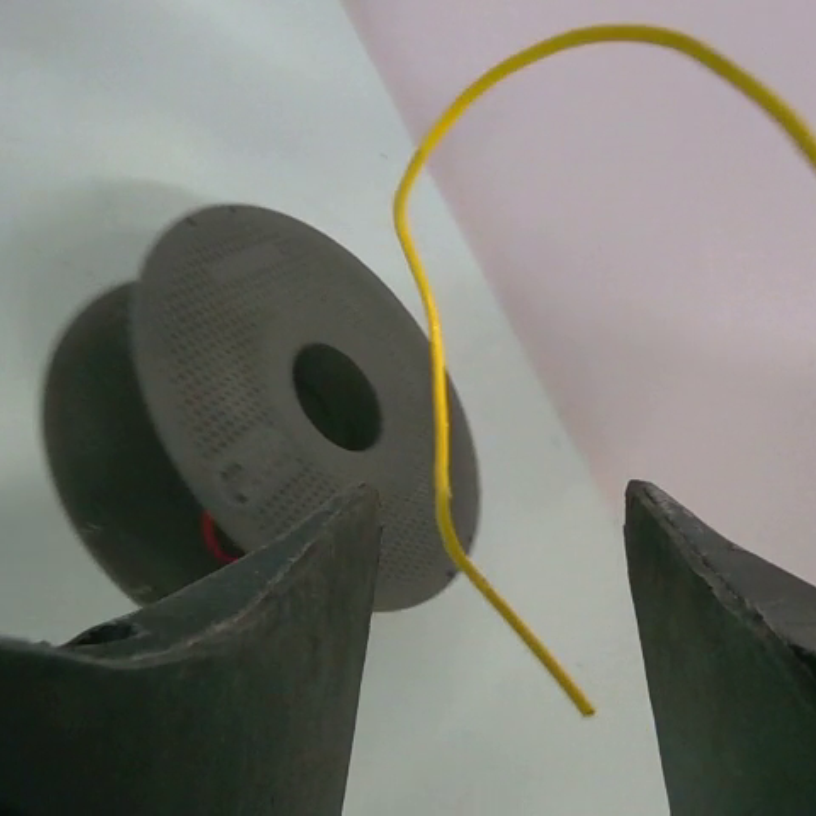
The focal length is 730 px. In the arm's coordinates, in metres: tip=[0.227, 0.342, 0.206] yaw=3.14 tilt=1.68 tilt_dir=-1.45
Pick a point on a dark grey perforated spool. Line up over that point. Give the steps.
Dark grey perforated spool: pixel (254, 289)
Going straight down, the gripper lands at: (49, 756)
Gap right in the image ≈ -0.026 m (as if seen from straight overhead; perspective puts the point's pixel right of the landing spot)
Gap up in the image ≈ 0.170 m
Image right, in the arm's axes = (cos(yaw), sin(yaw)) = (cos(3.14), sin(3.14)) = (-1.000, 0.002)
Image up, in the arm's axes = (-sin(yaw), cos(yaw)) = (-0.002, -1.000)
Move = gap right × image right + gap up × image up = -0.026 × (-1.000, 0.002) + 0.170 × (-0.002, -1.000) = (0.026, -0.170) m
New position = tip + move = (0.227, 0.342) + (0.026, -0.170) = (0.253, 0.172) m
Distance to move = √(0.026² + (-0.170)²) = 0.172 m
Lined up before the move (within 0.02 m)? 0.172 ≥ 0.02, so no
